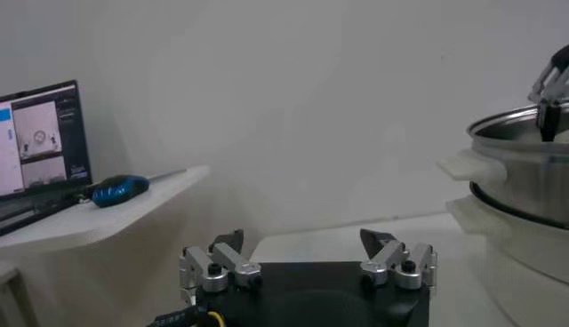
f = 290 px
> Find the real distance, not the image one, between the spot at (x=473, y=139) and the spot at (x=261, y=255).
approximately 46.5 cm
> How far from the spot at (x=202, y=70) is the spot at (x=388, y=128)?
approximately 44.4 cm
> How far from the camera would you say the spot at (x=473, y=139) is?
approximately 32.9 cm
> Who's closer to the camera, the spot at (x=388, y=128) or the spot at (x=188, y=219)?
the spot at (x=388, y=128)
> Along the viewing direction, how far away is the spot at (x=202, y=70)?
approximately 68.4 cm
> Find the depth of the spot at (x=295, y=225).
approximately 72.8 cm
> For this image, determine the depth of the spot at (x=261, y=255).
approximately 64.1 cm
